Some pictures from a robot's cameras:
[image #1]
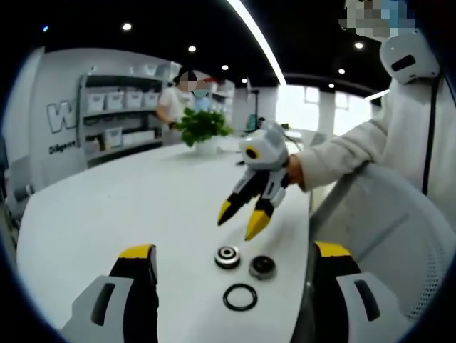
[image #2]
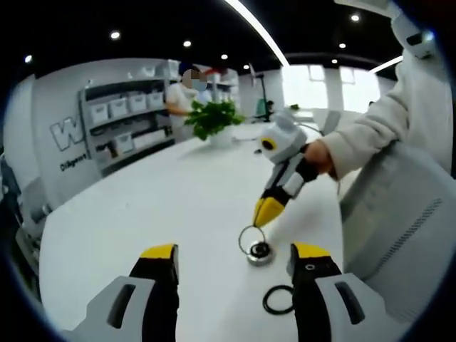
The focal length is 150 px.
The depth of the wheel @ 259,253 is 20.5 cm.
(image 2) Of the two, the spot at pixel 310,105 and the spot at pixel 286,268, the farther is the spot at pixel 310,105.
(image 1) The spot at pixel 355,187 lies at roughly 24.0 cm from the camera.
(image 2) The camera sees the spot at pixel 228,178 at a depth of 50.2 cm.
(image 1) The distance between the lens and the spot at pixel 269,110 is 467.8 cm.
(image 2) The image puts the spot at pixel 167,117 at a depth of 259.9 cm.
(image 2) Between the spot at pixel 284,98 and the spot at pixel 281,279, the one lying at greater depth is the spot at pixel 284,98.
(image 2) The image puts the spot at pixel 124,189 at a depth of 54.2 cm.
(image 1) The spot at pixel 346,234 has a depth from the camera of 21.1 cm.
